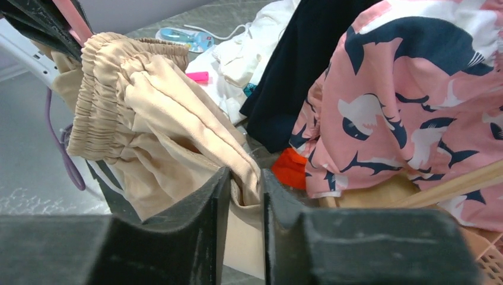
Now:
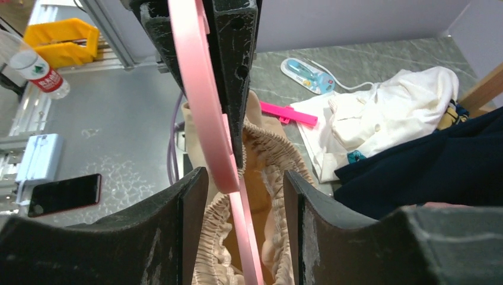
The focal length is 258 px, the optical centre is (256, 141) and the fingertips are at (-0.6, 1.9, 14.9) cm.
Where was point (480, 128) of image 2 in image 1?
[306, 0]
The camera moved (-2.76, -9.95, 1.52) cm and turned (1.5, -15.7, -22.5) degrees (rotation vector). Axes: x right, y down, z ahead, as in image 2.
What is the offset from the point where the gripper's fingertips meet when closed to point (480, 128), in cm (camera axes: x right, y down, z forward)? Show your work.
Same point in image 1: (306, 0)
Lens distortion: small
Corrected for the turn = (306, 0) rotated by (-1.5, 15.7, 22.5) degrees = (440, 39)
Shift in y = 39 - 128 = -89 px
Pixels from centre = 39 - 141 = -102 px
Depth = (focal length * move down - pixels from centre * move ahead) / shift = (258 * (-9.95) - (-102) * 1.52) / (-89) = (-2567.1 - (-155.04)) / (-89) = -2412.06 / (-89) = 27.1 cm
Right of the camera ≈ 23.9 cm
Down from the camera ≈ -1.4 cm
Offset = (right, down, depth) - fingertips = (23.9, -1.4, 27.1) - (-0.6, 1.9, 14.9) = (24.5, -3.3, 12.2) cm
If I closed now, would that point be between the fingertips? no
